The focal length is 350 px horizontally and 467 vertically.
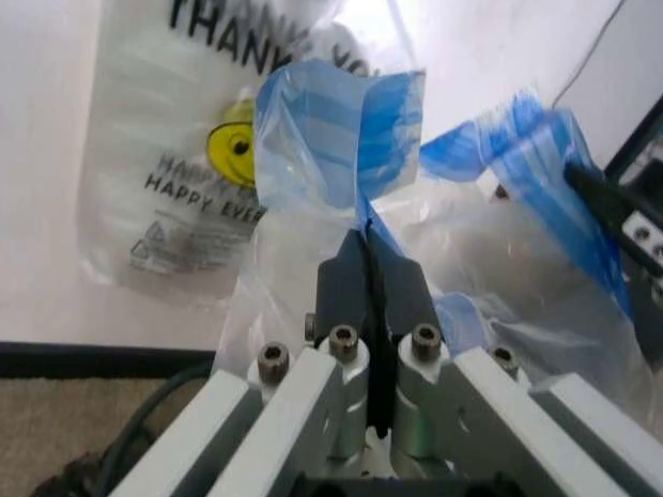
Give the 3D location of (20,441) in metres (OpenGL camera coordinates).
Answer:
(-0.393, -0.184, -0.438)

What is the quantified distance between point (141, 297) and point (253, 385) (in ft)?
1.587

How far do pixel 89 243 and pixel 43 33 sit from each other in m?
0.156

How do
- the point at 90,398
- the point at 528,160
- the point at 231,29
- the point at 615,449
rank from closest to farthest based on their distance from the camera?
the point at 615,449 → the point at 528,160 → the point at 231,29 → the point at 90,398

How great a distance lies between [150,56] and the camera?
1.054 feet

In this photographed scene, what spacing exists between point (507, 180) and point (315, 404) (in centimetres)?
19.4

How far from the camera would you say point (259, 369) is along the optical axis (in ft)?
0.280

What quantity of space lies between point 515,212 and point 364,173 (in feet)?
0.379

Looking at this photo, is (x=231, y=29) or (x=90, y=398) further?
(x=90, y=398)

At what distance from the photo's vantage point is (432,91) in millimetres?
507

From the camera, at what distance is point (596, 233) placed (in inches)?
8.11

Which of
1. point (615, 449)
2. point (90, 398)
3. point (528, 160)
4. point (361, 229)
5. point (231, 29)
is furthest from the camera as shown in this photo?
point (90, 398)

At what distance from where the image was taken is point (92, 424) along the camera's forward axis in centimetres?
48.9

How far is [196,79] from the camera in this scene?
1.137 feet

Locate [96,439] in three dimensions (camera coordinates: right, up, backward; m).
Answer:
(-0.328, -0.201, -0.482)

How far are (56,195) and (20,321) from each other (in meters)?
0.157

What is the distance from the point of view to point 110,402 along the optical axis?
51.8 cm

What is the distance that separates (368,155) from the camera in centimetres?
15.2

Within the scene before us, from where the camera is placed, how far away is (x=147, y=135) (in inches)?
13.93

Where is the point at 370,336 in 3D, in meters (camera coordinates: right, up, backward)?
(0.011, -0.018, -0.097)

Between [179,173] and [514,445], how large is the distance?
38.7 centimetres

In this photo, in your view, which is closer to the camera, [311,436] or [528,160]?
[311,436]

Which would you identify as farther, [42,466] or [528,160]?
[42,466]
